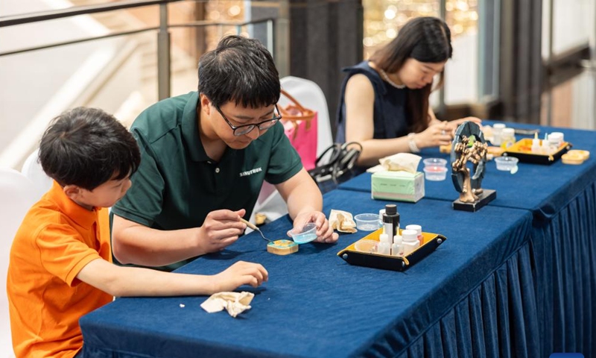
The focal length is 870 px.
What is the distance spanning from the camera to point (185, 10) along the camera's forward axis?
6688 mm

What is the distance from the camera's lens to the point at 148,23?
277 inches

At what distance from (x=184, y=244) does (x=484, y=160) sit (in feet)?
3.10

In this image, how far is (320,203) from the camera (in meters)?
2.39

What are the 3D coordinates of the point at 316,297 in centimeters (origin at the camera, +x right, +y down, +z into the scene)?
(4, 24, 176)

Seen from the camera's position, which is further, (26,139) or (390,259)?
(26,139)

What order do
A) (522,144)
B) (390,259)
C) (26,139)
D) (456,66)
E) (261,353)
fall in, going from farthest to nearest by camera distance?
(456,66)
(26,139)
(522,144)
(390,259)
(261,353)

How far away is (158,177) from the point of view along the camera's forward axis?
7.25ft

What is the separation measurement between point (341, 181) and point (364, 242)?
3.44 ft

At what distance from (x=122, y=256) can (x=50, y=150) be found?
445 mm

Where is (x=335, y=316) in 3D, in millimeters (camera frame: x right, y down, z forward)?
(72, 264, 1661)

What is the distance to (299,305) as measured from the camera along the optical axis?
1.72m

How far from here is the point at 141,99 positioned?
6.48 meters

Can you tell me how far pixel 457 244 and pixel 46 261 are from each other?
958 millimetres

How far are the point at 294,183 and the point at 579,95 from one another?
5953mm

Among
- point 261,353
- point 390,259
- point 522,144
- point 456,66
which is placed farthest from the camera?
point 456,66

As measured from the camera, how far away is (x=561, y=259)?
8.71ft

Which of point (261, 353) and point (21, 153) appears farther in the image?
point (21, 153)

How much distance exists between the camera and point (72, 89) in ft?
20.2

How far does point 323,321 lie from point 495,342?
714 millimetres

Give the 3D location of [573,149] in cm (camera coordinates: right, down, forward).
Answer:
(101, -11, 316)

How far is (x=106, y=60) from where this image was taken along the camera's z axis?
20.3 feet

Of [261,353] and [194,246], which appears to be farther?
[194,246]
